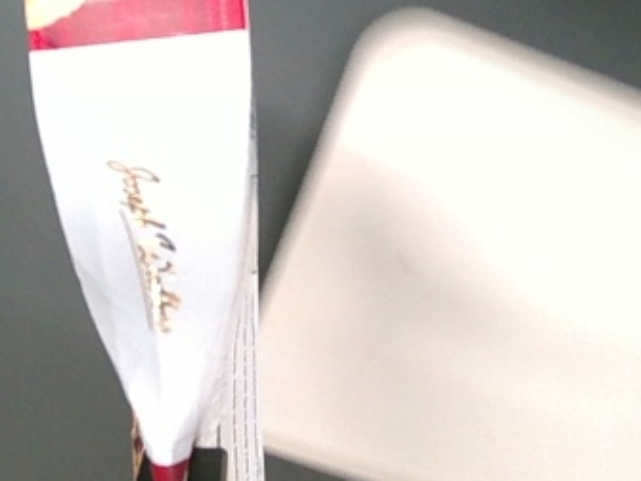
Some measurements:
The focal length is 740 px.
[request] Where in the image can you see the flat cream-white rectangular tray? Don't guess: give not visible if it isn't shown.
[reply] column 534, row 326
